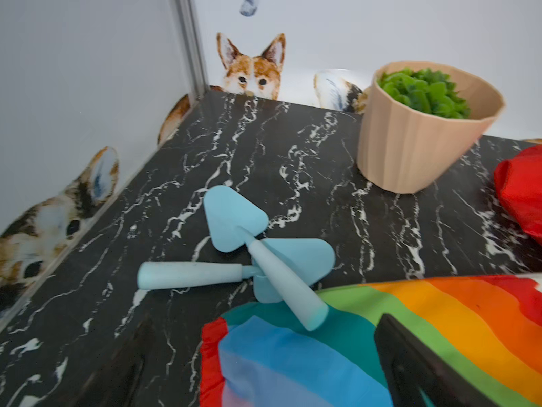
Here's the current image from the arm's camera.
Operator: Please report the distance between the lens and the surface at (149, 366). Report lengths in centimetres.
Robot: about 8.6 cm
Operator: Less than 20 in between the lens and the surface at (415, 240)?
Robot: yes
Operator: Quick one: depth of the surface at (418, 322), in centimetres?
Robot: about 21.6 cm
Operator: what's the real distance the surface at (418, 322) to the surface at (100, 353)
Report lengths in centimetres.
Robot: about 29.3 cm
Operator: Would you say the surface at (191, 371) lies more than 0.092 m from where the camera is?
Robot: yes
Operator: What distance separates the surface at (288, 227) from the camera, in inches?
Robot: about 11.5 in
